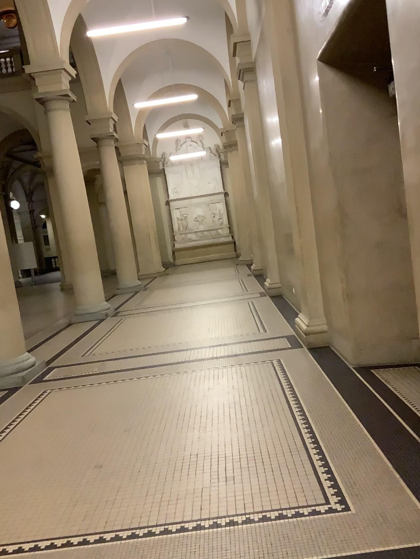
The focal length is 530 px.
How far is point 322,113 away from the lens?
462 cm

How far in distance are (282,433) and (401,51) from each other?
7.78 ft

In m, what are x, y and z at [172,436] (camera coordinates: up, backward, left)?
(-1.10, -3.72, 0.26)

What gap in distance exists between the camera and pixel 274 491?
2.77 meters

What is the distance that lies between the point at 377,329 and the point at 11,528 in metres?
3.32

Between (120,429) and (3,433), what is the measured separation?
991 mm

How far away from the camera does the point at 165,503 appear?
280 cm

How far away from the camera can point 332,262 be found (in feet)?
16.2

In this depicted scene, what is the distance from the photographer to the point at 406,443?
307 centimetres

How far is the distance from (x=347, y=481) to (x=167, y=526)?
0.95 metres

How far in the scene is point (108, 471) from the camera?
330 centimetres

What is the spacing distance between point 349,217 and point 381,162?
0.53 metres

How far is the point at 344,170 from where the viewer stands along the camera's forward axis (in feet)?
15.0

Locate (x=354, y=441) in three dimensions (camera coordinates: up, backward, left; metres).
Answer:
(-0.99, -3.22, -0.88)

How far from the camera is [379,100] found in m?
4.44

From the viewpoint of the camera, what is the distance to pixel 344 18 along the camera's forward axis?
3.53 meters

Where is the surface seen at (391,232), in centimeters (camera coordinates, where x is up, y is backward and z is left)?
(41, -463, -160)

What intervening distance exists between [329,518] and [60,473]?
5.76 ft
